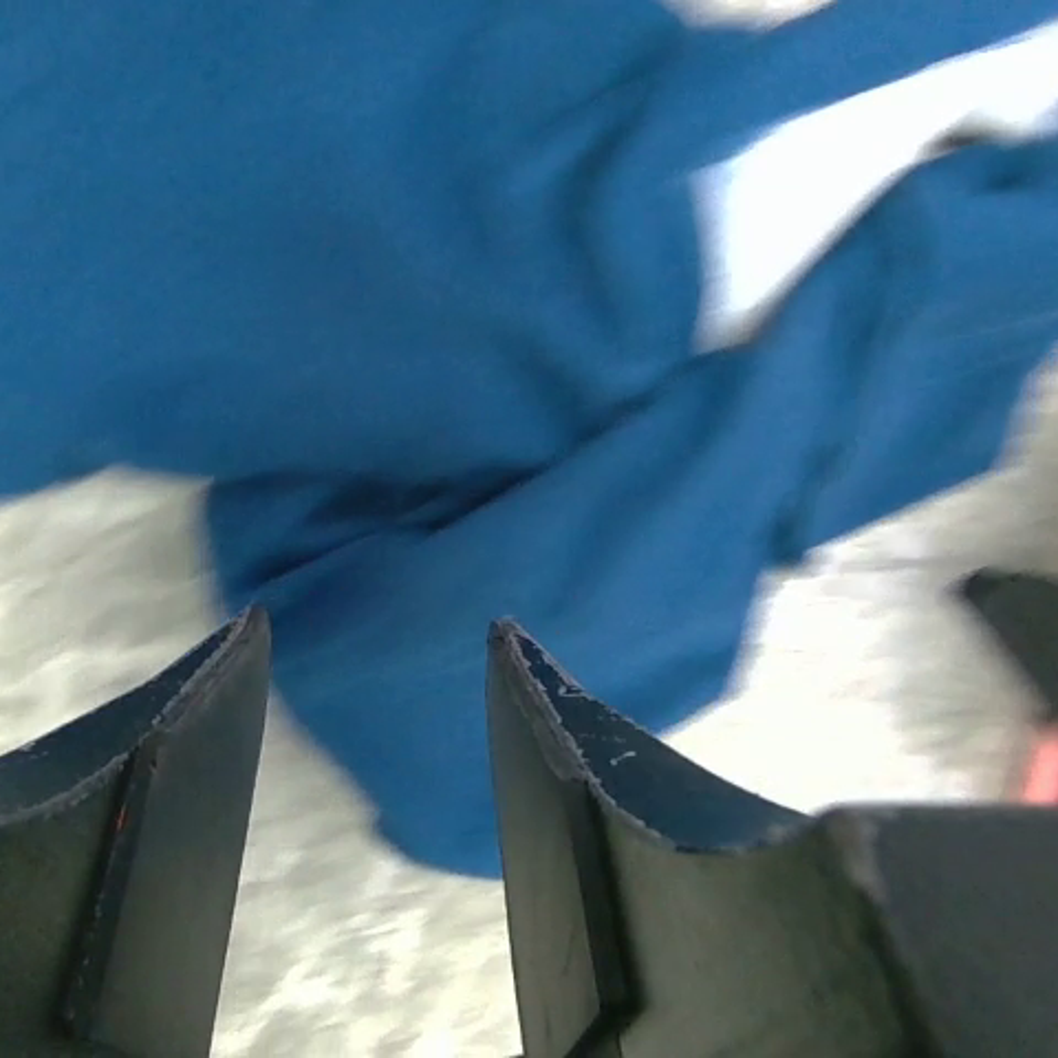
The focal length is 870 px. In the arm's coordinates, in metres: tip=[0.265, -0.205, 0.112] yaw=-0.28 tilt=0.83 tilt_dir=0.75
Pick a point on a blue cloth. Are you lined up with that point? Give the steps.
Blue cloth: at (349, 263)
Where the gripper would land if it went straight down: (235, 548)
Gap right in the image ≈ 0.031 m
Gap up in the image ≈ 0.071 m
Image right, in the arm's axes = (cos(yaw), sin(yaw)) = (cos(-0.28), sin(-0.28)) = (0.961, -0.276)
Image up, in the arm's axes = (-sin(yaw), cos(yaw)) = (0.276, 0.961)
Move = gap right × image right + gap up × image up = 0.031 × (0.961, -0.276) + 0.071 × (0.276, 0.961) = (0.049, 0.060) m
Target = tip + move = (0.265, -0.205) + (0.049, 0.060) = (0.314, -0.145) m
Distance to move = √(0.049² + 0.060²) = 0.077 m
Lined up (within 0.02 m)? 0.077 ≥ 0.02, so no
